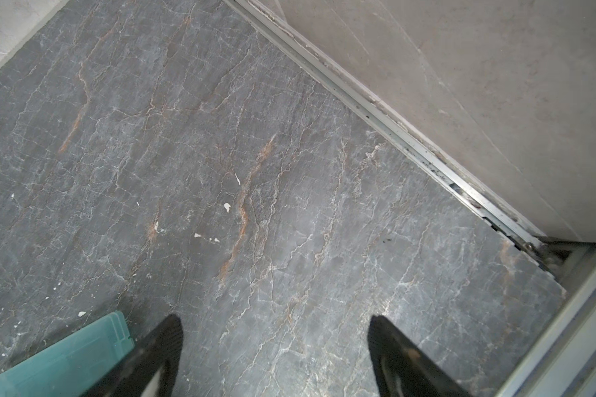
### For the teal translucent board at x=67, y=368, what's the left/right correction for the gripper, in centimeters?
23.7 cm left

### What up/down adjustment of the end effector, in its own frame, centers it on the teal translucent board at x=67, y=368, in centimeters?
18.3 cm down

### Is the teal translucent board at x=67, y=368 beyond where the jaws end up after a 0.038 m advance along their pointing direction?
yep

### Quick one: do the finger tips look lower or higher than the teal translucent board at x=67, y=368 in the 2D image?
higher

